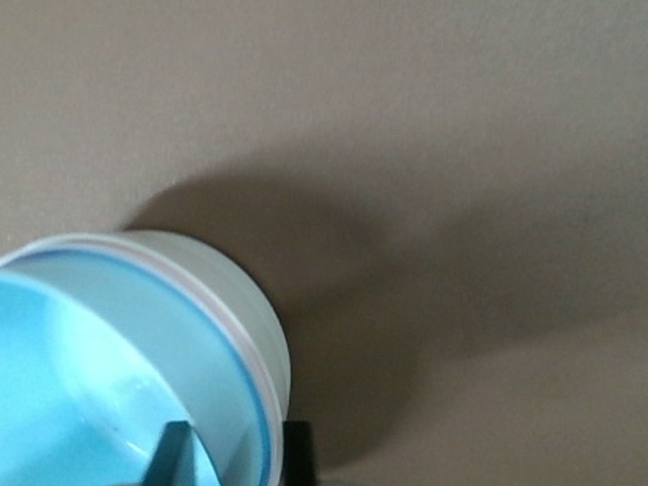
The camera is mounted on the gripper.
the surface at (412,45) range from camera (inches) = 7.4
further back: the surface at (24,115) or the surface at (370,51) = surface at (24,115)
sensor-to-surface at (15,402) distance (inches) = 8.1
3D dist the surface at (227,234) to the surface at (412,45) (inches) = 3.5
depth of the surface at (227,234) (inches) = 8.6
